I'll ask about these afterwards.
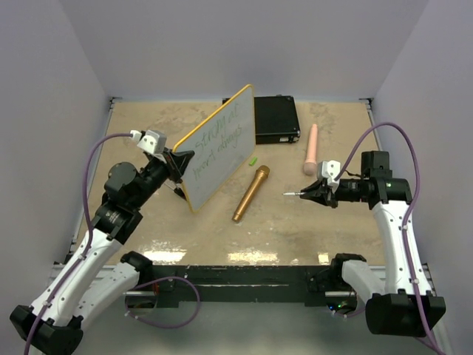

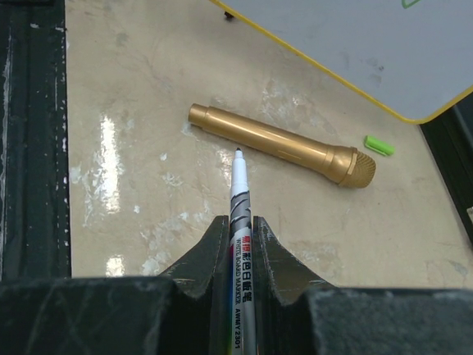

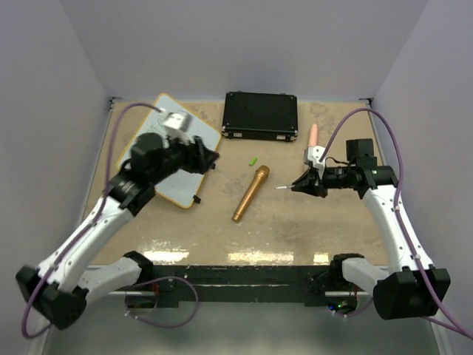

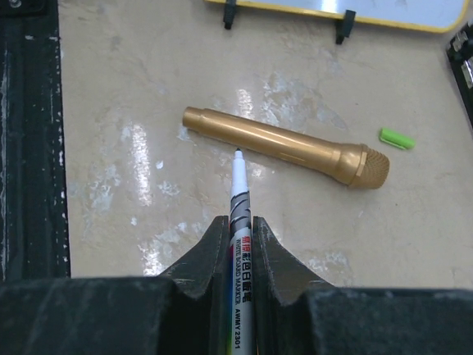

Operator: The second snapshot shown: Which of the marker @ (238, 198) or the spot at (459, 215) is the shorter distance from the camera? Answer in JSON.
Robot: {"answer": "marker @ (238, 198)"}
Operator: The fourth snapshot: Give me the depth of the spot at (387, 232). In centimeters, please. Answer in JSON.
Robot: {"answer_cm": 35.6}
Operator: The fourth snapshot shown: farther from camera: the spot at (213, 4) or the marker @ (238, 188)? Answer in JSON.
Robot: {"answer": "spot at (213, 4)"}
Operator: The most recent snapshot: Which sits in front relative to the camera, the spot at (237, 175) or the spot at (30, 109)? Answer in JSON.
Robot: {"answer": "spot at (237, 175)"}
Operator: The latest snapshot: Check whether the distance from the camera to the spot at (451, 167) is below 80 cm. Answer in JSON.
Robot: {"answer": true}
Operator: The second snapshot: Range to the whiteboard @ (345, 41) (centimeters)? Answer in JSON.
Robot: {"answer_cm": 33.8}
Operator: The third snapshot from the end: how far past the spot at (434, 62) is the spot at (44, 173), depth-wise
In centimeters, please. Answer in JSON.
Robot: {"answer_cm": 5.0}
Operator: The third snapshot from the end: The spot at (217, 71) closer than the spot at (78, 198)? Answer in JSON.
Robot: {"answer": false}
